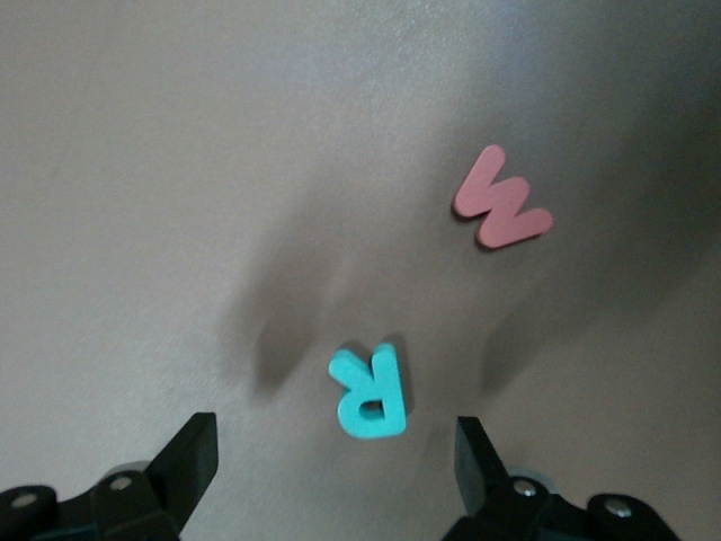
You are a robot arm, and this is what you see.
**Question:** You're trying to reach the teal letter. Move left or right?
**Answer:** right

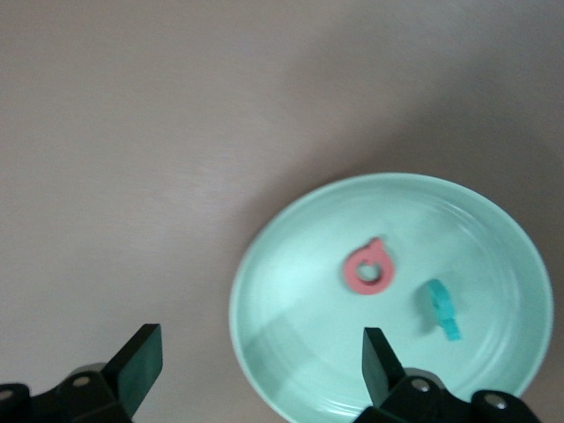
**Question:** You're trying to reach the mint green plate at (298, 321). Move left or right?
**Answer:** right

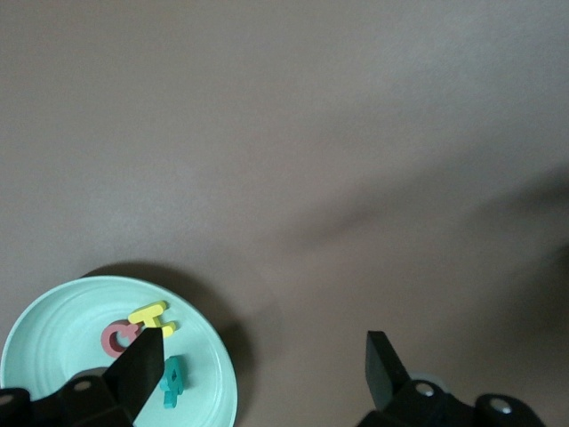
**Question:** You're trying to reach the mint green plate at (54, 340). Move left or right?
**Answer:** left

